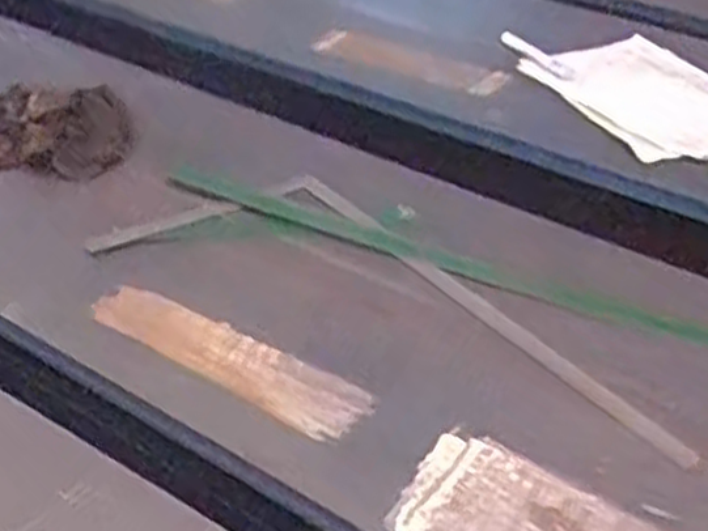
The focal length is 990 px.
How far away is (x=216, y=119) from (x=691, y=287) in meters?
0.546

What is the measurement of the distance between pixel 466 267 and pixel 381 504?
293mm

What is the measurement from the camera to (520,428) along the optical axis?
75.8 centimetres

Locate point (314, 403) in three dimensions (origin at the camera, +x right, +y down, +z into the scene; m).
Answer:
(-0.031, 0.107, 0.770)

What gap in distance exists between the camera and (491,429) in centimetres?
75.5

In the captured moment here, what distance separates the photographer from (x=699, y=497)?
722mm

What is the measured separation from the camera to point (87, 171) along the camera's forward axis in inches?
40.53

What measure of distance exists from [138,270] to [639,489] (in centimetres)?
47.4

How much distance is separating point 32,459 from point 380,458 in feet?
0.847

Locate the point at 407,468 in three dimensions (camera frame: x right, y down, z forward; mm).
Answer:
(39, 148, 721)

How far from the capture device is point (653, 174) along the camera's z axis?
41.19 inches

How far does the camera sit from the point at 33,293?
878 millimetres

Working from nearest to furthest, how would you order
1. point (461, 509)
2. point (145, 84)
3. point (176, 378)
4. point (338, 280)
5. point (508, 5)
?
point (461, 509), point (176, 378), point (338, 280), point (145, 84), point (508, 5)

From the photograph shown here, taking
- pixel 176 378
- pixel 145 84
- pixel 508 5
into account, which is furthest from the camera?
pixel 508 5

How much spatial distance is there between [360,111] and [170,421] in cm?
57.0

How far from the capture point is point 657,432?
2.482ft

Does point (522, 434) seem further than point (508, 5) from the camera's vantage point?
No

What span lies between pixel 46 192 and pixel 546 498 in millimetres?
592

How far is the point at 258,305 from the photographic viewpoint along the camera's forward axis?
2.863 ft

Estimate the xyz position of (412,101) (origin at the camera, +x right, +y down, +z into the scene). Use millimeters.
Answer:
(70, -196, 1181)

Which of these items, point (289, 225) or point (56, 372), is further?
point (289, 225)

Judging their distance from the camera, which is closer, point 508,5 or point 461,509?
point 461,509

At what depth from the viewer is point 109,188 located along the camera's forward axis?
100.5 centimetres
